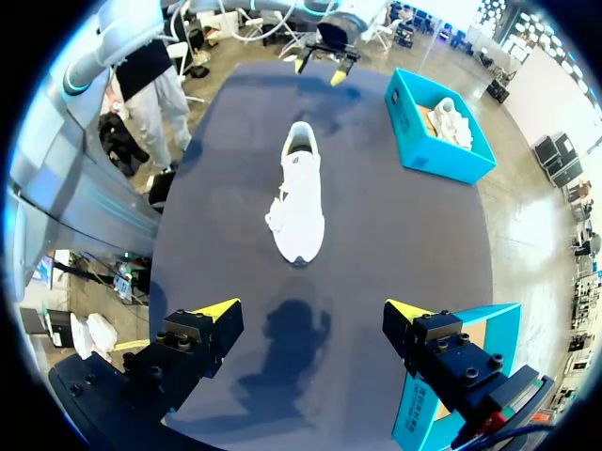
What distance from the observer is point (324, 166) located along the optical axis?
1.577ft

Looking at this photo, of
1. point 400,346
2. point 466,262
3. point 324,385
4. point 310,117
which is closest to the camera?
point 400,346

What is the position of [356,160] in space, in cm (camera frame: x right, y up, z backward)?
(11.3, 18.8, -49.4)

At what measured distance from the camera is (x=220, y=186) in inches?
17.58

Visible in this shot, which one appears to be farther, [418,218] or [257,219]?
[418,218]

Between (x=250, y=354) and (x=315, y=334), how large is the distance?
0.147m

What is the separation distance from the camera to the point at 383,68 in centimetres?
192.3

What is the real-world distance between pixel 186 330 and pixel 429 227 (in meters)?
0.529

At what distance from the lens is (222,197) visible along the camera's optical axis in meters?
0.439

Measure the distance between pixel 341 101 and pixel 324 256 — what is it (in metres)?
0.523

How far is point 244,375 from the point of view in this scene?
1.071 ft

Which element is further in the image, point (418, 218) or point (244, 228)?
point (418, 218)

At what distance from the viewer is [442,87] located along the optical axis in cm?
48.7

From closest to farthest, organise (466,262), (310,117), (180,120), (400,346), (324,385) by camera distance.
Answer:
(400,346) → (324,385) → (466,262) → (310,117) → (180,120)

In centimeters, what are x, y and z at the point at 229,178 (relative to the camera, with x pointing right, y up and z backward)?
(-21.2, 13.4, -45.5)

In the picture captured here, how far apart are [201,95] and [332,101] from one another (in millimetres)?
2036

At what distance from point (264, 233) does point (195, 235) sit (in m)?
0.174

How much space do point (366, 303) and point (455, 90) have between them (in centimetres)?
330.8

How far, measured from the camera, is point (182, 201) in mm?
429

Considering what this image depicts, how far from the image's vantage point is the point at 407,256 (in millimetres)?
428

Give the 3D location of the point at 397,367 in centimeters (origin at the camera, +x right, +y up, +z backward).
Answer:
(19.3, -31.8, -35.0)

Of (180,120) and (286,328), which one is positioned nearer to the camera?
(286,328)

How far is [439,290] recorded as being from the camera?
1.338 feet
